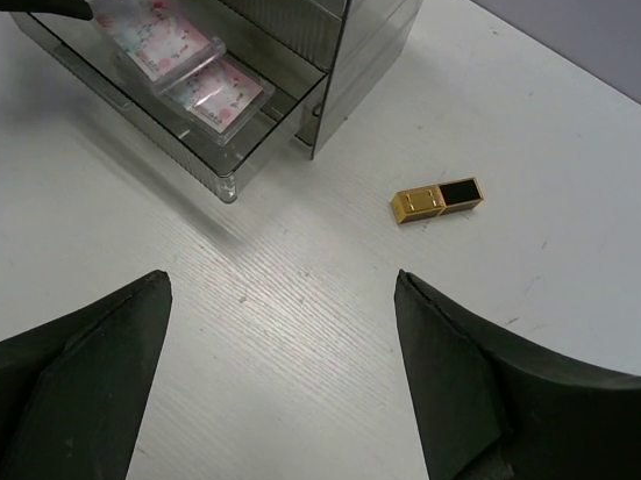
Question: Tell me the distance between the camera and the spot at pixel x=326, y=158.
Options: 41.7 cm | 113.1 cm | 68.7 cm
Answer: 41.7 cm

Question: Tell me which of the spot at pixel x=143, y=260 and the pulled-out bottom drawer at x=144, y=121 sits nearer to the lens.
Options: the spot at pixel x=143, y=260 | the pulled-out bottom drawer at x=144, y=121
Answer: the pulled-out bottom drawer at x=144, y=121

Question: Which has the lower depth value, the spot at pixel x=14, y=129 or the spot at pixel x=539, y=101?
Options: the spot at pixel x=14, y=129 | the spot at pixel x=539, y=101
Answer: the spot at pixel x=14, y=129

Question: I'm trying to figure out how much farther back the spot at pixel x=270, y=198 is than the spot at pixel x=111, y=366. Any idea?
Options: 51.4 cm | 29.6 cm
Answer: 29.6 cm

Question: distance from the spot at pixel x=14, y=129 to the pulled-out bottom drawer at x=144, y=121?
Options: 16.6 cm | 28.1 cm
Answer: 16.6 cm

